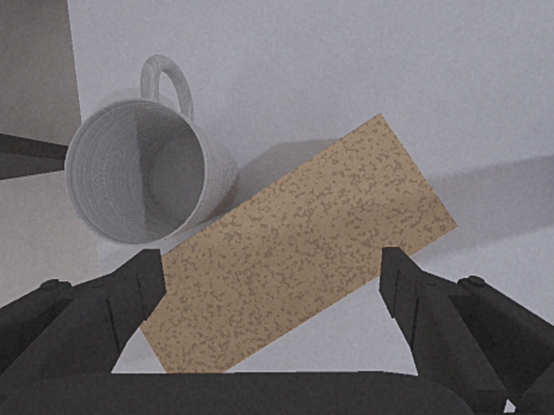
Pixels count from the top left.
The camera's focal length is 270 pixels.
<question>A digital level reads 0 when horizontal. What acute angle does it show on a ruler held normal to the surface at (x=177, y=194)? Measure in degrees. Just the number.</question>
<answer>90</answer>
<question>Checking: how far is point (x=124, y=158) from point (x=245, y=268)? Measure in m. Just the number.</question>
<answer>0.12</answer>
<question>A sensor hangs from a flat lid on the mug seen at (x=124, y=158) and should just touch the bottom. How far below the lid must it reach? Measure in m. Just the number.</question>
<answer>0.07</answer>
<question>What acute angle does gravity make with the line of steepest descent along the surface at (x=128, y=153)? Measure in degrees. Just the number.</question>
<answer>4</answer>
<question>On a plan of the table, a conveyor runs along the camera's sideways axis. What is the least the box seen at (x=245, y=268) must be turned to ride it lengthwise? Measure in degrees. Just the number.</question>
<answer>33</answer>
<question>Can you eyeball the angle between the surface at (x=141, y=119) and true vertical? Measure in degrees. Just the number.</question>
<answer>3</answer>
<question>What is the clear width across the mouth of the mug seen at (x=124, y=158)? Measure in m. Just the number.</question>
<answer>0.08</answer>
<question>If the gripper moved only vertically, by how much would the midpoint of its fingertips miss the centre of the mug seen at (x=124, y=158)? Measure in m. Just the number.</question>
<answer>0.09</answer>
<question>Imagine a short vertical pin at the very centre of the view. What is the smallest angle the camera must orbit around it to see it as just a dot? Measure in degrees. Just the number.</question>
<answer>9</answer>
